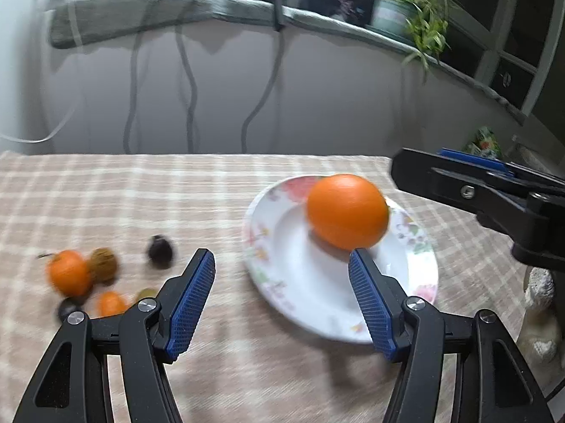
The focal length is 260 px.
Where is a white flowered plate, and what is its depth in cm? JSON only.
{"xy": [298, 272], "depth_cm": 20.8}
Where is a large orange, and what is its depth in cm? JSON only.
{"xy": [348, 212], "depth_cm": 20.4}
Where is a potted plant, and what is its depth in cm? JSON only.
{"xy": [416, 21], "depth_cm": 38.7}
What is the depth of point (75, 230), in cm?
18.2
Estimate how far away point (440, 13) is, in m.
0.412
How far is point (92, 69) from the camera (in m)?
0.338
